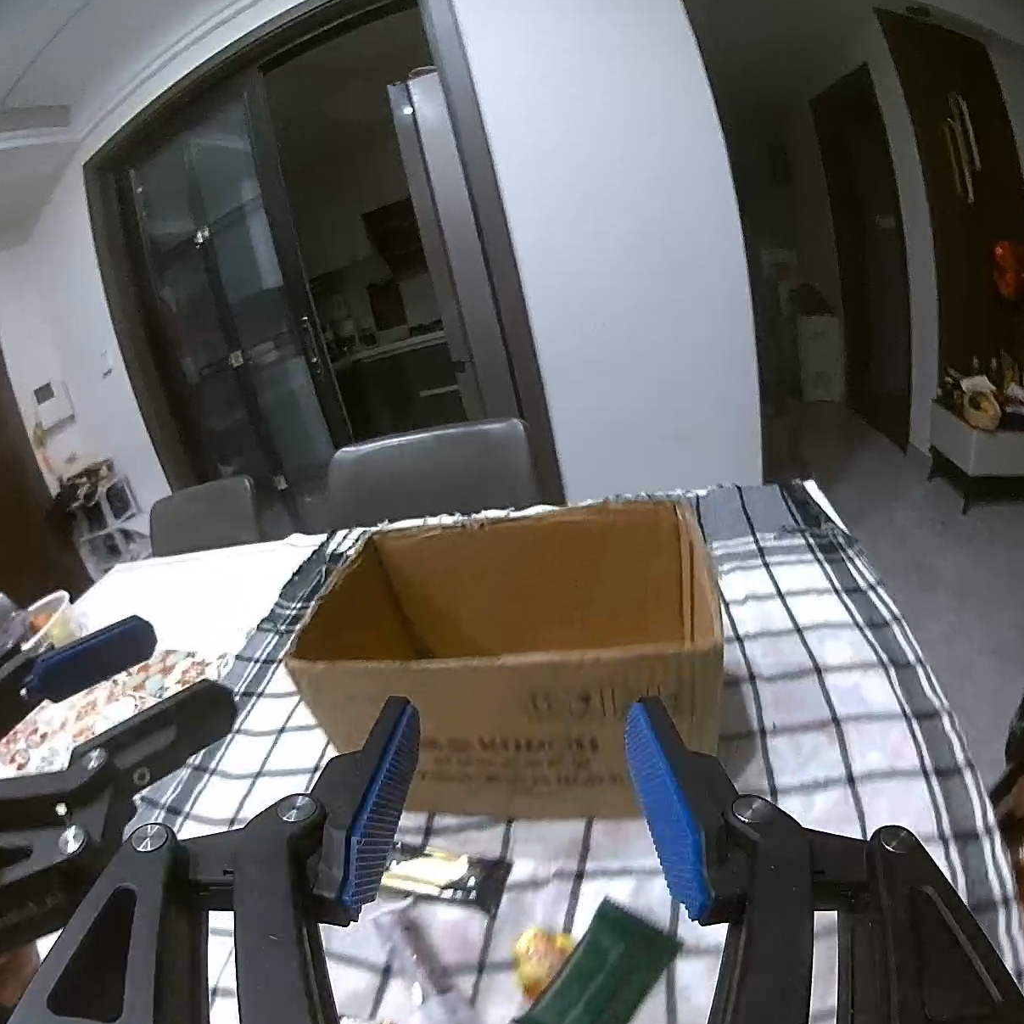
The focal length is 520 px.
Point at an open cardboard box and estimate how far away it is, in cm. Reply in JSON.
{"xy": [516, 679], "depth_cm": 23.9}
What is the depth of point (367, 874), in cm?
7.3
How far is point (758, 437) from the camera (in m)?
1.347
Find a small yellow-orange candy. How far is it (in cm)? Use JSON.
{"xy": [543, 951], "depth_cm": 22.4}
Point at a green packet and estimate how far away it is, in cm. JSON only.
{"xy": [601, 976], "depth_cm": 20.7}
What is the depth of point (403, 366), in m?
3.349
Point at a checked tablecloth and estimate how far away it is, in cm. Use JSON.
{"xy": [813, 663], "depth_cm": 37.4}
